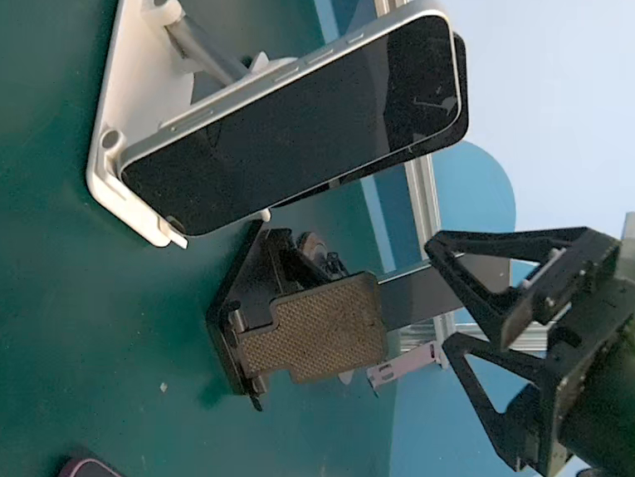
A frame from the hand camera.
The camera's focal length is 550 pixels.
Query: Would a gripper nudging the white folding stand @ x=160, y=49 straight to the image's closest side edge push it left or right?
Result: left
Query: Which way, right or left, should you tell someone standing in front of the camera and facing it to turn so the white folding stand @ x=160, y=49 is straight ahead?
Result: right
